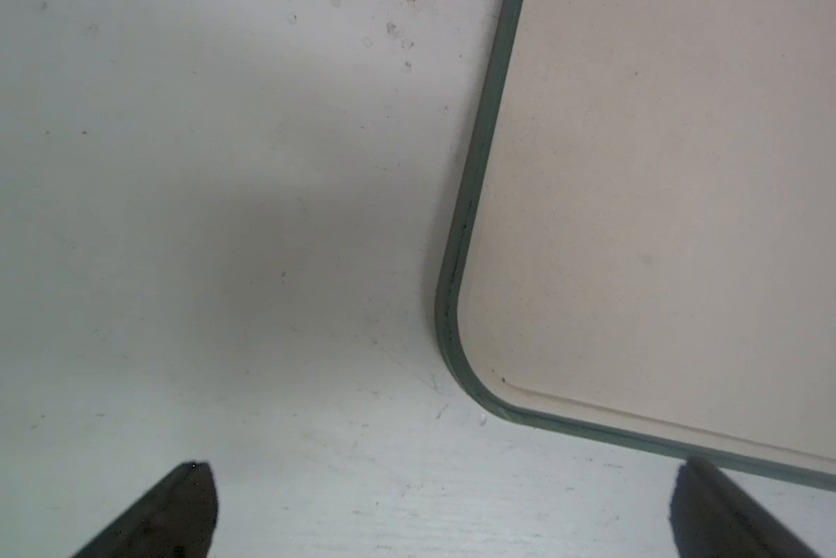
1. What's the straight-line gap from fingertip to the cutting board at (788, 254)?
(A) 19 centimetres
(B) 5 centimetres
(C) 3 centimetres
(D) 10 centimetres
A
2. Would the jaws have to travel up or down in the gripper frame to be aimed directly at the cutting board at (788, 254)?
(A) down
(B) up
A
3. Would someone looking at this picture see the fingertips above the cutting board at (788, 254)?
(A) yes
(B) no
B
